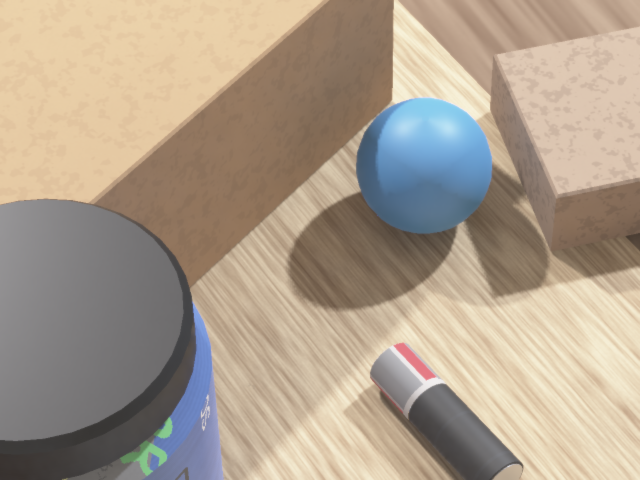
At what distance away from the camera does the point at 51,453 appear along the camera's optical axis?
427mm

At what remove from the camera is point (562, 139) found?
60.6 centimetres

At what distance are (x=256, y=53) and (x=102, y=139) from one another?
51mm

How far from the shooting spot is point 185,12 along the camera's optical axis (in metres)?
0.58

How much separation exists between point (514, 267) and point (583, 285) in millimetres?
21

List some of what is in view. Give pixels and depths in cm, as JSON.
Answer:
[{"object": "ball", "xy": [424, 165], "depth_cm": 58.8}]

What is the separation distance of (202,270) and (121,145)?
6.6cm

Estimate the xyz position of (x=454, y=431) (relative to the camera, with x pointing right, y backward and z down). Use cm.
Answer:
(3.6, -55.4, 5.1)

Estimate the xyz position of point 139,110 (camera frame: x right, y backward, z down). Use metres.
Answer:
(-0.049, -0.560, -0.035)

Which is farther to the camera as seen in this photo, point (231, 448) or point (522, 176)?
point (522, 176)

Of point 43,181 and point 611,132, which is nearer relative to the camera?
point 43,181

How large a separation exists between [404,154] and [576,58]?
0.07 metres

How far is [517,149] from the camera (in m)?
0.62

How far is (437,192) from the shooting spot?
1.935 ft

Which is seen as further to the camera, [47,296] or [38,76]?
[38,76]

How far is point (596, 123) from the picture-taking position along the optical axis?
0.61m

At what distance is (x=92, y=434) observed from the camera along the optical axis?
0.43 meters

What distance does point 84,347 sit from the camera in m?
0.44
